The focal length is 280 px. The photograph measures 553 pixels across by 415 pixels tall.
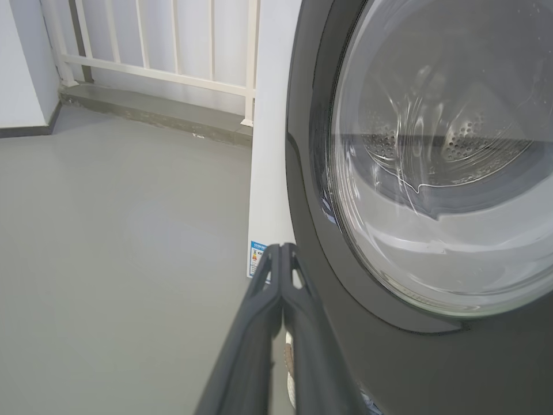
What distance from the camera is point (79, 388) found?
46.2 centimetres

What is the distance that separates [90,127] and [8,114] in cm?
28.4

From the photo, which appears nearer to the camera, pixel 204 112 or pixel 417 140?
pixel 417 140

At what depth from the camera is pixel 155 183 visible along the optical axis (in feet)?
3.15

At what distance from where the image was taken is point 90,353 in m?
0.51

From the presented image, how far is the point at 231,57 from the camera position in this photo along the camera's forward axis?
1187 mm

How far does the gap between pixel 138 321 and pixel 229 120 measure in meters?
0.95

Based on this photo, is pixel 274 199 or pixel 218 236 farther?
pixel 218 236

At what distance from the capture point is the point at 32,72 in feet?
3.62

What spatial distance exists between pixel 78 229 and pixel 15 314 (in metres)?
0.25

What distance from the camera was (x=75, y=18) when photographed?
1.26m

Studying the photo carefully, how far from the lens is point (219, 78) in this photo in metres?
1.25

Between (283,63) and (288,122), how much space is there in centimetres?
8.2

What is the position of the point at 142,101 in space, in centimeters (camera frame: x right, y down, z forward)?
(-64.7, -51.3, 138.0)

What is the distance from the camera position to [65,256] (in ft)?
2.21

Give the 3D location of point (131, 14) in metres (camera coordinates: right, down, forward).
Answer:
(-0.625, -0.832, 1.204)

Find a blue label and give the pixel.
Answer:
[256, 259]
